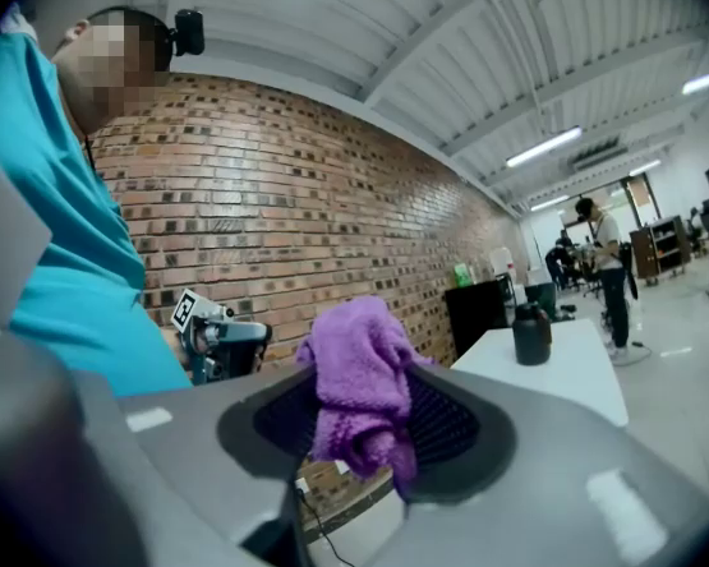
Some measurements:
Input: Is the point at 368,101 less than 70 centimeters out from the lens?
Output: Nope.
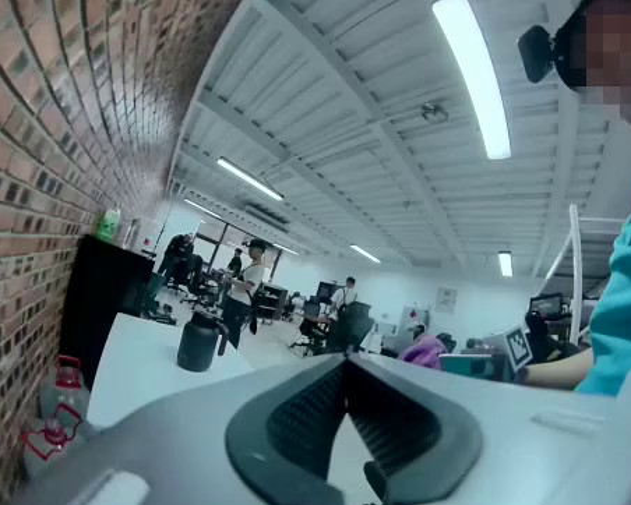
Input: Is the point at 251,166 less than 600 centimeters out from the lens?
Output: Yep.
